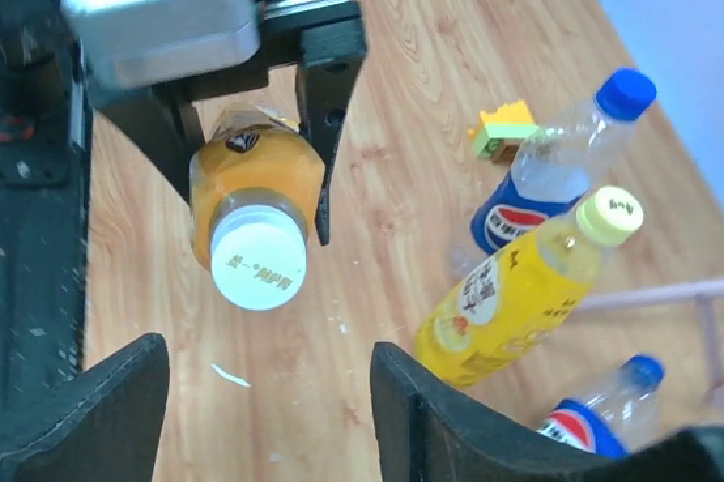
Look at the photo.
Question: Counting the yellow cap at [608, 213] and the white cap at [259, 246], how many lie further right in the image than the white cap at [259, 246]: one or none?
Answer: one

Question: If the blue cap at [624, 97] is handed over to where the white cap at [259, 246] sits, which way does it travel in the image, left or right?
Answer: left

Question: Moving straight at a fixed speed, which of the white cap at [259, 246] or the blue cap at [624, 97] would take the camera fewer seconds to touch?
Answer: the white cap

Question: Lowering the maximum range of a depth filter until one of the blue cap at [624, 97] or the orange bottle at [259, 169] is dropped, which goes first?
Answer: the blue cap

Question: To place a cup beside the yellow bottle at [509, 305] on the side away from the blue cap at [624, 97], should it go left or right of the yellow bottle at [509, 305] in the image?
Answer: left

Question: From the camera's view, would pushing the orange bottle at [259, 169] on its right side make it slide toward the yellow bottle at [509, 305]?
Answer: no

